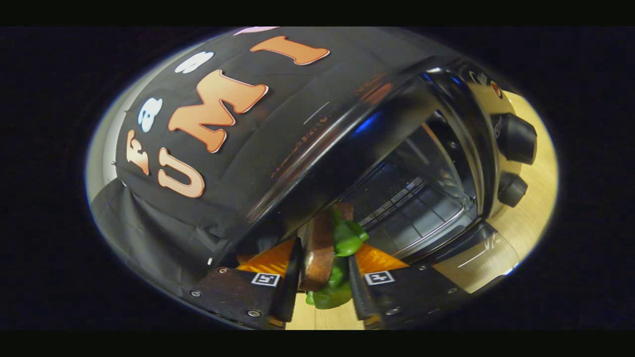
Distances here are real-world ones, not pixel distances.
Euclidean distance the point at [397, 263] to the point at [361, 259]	1.0 inches
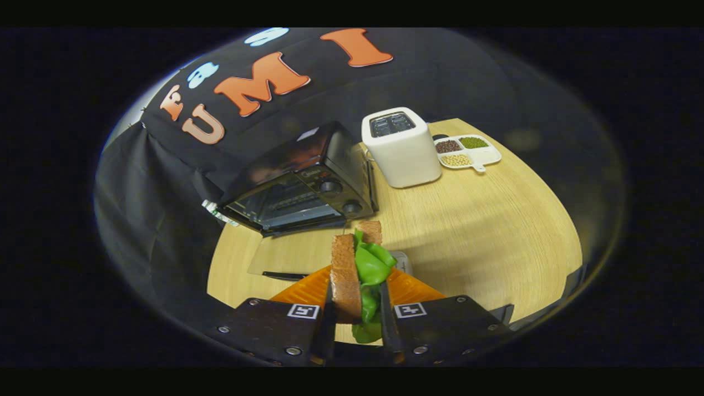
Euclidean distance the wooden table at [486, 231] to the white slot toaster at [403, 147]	8.0 inches
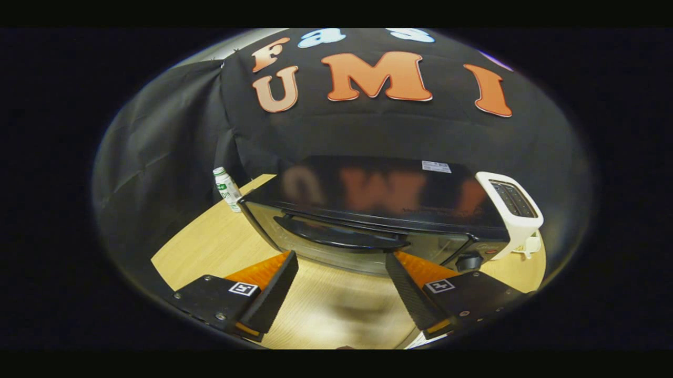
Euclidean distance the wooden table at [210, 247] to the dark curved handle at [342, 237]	18.3 inches
